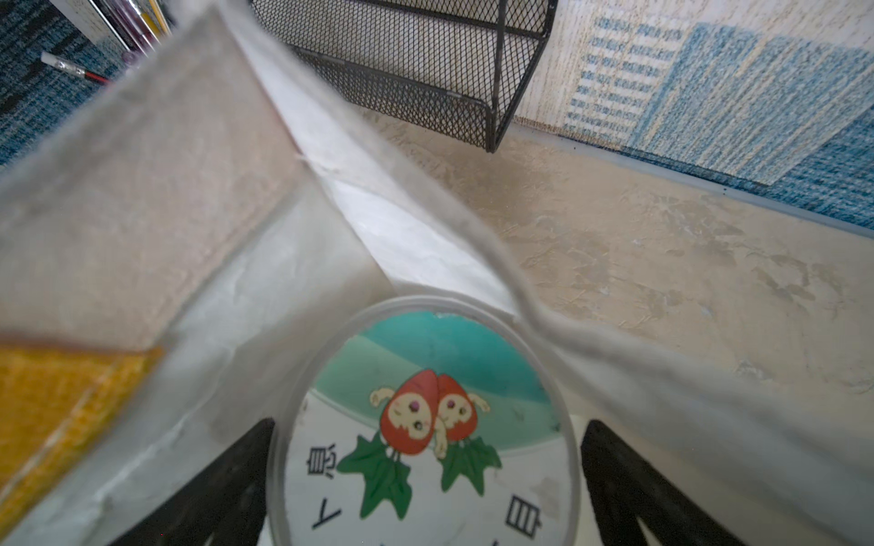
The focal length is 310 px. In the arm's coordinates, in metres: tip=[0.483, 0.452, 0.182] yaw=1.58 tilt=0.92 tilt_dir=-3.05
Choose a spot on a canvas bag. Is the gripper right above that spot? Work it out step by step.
Canvas bag: pixel (142, 189)
Spot straight below the gripper: (433, 445)
Error right in the picture ≈ -0.047 m
Error up in the picture ≈ 0.039 m
Picture right, in the arm's axes = (cos(yaw), sin(yaw)) = (cos(1.58), sin(1.58)) = (-0.009, 1.000)
Picture up, in the arm's axes = (-sin(yaw), cos(yaw)) = (-1.000, -0.009)
Move = error right × picture right + error up × picture up = -0.047 × (-0.009, 1.000) + 0.039 × (-1.000, -0.009) = (-0.039, -0.047) m
Goal = tip + move = (0.483, 0.452) + (-0.039, -0.047) = (0.444, 0.405) m
Distance to move = √((-0.039)² + (-0.047)²) = 0.061 m
Lined up (within 0.02 m)? 0.061 ≥ 0.02, so no
